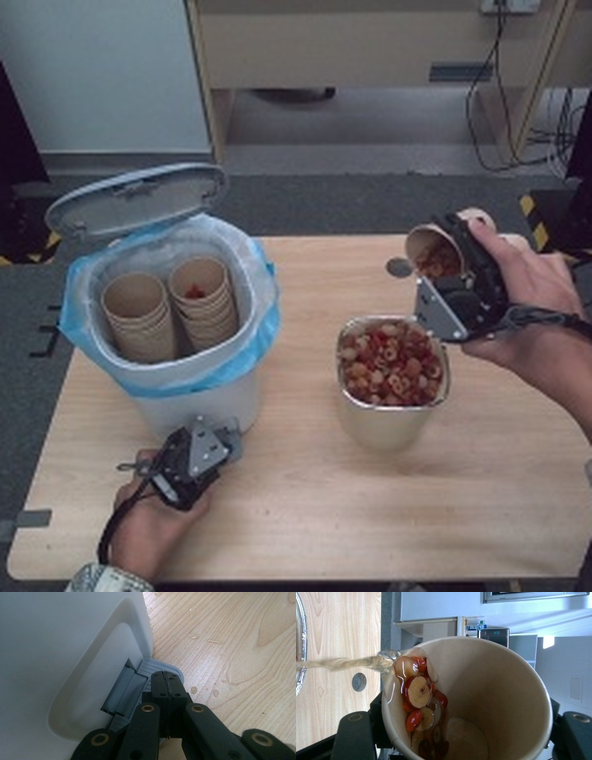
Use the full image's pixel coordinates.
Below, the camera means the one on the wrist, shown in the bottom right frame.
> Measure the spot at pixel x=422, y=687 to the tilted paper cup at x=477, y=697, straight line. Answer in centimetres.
6.1 centimetres
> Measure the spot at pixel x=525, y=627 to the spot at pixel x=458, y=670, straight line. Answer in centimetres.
183.8 centimetres
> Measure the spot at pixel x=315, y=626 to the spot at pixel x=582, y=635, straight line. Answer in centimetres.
247.6 centimetres
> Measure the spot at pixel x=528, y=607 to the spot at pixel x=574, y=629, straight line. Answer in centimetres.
78.6 centimetres
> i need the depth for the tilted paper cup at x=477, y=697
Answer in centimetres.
13.0 centimetres
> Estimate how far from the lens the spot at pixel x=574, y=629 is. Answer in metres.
1.625 metres
